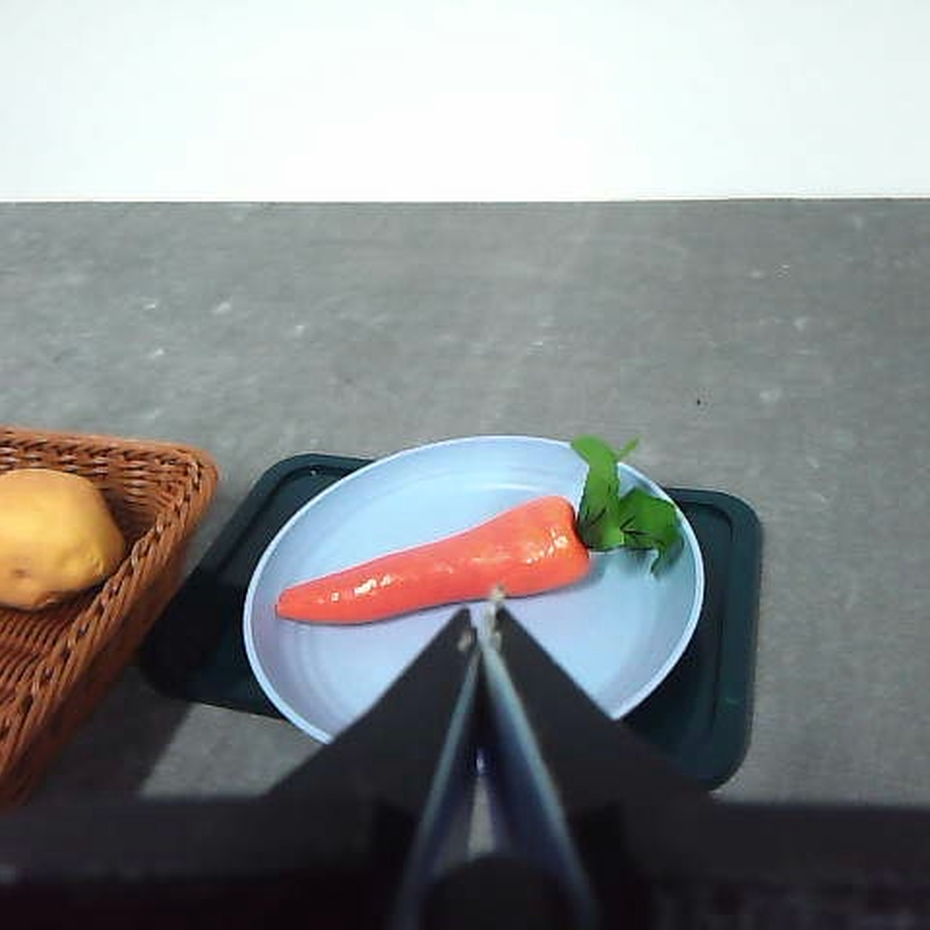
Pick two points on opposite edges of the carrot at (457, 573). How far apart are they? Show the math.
Real size ≈ 12.2 cm
Edges: (312, 622), (577, 533)
Size in pixels = sqrt((577 - 312)^2 + (622 - 533)^2) = 280 px
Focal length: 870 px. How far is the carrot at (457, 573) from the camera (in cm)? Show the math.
Depth = focal length * real size / size in pixels = 870 * 12.2 / 280 = 37.9 cm
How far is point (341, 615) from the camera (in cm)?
38.0
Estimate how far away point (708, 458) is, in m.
0.47
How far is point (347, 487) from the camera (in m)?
0.44
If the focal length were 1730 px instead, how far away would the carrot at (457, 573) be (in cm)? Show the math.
Depth = focal length * real size / size in pixels = 1730 * 12.2 / 280 = 75.4 cm
